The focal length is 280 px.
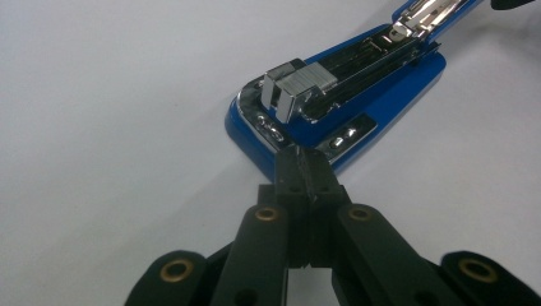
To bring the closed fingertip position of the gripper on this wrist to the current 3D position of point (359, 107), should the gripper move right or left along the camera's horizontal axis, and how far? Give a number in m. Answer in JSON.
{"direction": "right", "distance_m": 0.032}

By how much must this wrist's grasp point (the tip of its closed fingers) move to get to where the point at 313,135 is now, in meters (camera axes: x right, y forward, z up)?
(0.008, 0.004, 0.015)

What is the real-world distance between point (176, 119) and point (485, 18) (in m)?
0.254

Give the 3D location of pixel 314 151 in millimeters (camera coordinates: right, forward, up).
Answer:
(15, 93, 1)

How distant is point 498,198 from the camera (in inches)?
5.19

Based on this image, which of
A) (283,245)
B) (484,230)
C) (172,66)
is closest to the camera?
(283,245)

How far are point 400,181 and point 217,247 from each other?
87 mm

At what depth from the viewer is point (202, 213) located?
4.31 inches

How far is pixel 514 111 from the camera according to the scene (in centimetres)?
16.7

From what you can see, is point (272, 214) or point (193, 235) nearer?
point (272, 214)

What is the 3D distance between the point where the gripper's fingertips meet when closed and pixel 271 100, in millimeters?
31

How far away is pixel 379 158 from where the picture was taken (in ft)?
0.442

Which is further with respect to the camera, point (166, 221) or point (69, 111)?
point (69, 111)

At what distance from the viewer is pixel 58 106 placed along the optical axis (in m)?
0.127

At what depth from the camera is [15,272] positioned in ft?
0.300

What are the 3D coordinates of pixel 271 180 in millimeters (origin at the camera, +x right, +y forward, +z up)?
(0, 119, -12)

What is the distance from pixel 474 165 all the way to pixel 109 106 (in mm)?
183

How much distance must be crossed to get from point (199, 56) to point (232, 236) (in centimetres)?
10.3

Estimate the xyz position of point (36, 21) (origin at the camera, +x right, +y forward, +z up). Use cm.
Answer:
(-13.2, 15.5, 7.4)

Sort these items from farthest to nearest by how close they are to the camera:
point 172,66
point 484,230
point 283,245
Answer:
point 172,66
point 484,230
point 283,245

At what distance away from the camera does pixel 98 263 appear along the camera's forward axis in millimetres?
96

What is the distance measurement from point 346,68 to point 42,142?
134 millimetres

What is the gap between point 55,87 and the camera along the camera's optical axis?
13.2 cm

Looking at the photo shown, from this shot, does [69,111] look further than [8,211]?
Yes

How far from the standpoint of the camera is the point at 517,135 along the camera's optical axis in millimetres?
156

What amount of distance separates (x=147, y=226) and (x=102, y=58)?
9.9 centimetres

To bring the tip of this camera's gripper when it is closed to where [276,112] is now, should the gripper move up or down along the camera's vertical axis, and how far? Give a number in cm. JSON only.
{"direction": "up", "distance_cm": 2.2}
